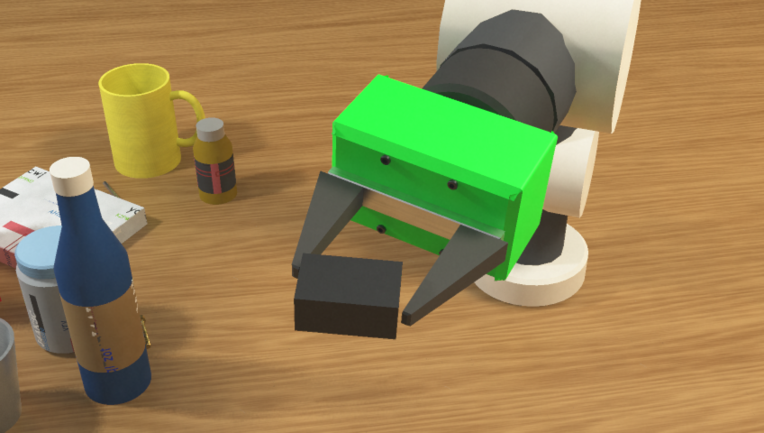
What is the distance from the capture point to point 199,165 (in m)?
1.084

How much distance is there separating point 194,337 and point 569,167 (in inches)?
15.26

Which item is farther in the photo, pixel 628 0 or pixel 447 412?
pixel 447 412

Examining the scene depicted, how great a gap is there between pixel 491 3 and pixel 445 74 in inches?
2.67

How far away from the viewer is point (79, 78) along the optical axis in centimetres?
135.4

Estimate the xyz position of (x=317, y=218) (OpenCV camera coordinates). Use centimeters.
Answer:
(-2.9, 0.1, 44.2)

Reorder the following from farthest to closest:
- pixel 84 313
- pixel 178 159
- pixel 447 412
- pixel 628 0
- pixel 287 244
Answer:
pixel 178 159 > pixel 287 244 > pixel 447 412 > pixel 84 313 > pixel 628 0

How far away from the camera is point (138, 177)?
1153 mm

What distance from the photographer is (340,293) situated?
40.2 cm

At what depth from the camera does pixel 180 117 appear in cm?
126.7

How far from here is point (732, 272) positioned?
1009 millimetres

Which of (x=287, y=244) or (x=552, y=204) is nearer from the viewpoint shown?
(x=552, y=204)

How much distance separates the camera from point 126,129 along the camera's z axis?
1.114 meters

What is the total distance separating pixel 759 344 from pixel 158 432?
56.0 centimetres

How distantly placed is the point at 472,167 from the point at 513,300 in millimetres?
543

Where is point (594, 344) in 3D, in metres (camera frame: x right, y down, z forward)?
(0.201, 0.121, 0.924)

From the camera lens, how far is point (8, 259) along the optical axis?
1013mm

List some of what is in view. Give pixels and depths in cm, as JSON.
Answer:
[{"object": "mug", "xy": [143, 119], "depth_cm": 110.9}, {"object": "block", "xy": [348, 296], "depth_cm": 40.2}]
